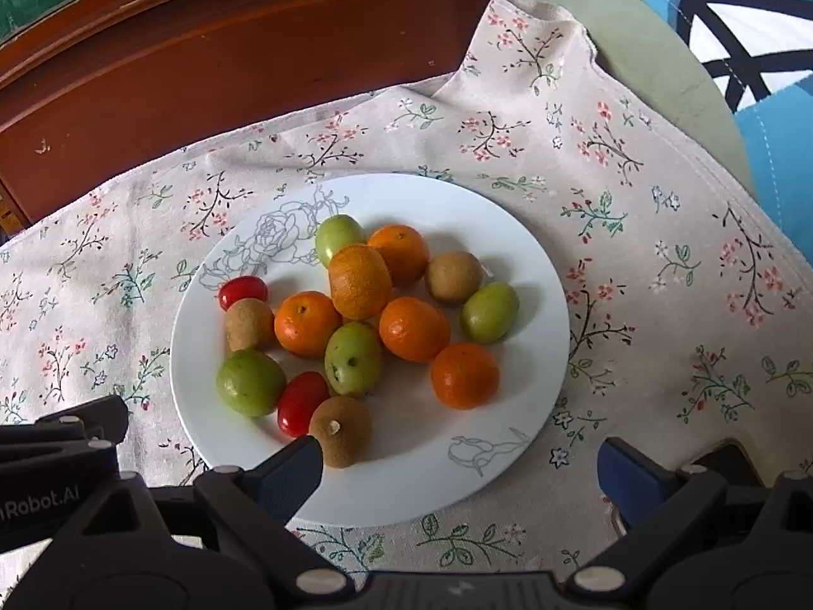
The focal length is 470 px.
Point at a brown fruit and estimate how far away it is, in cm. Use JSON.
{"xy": [340, 424], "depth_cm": 18.1}
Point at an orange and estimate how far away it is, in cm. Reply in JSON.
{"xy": [464, 370], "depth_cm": 19.7}
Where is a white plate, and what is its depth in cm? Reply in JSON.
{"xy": [432, 456], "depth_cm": 19.5}
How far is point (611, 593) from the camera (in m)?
0.054
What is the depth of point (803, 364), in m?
0.168
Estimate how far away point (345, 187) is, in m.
0.274
